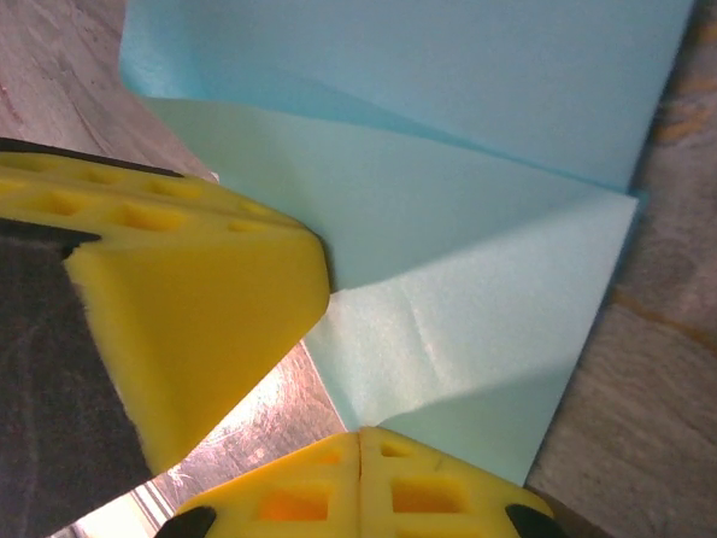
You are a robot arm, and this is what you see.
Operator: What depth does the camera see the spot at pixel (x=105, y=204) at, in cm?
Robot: 7.1 cm, roughly.
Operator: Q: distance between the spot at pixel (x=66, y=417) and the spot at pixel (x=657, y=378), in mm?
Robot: The distance is about 73 mm.
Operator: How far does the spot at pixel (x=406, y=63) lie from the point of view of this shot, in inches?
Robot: Its depth is about 2.4 in.
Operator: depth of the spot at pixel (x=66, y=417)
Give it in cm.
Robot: I'd say 6.1 cm.
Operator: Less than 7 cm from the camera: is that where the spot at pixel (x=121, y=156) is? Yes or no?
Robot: no
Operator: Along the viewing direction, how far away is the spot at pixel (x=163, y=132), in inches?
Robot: Somewhere near 4.6 in.
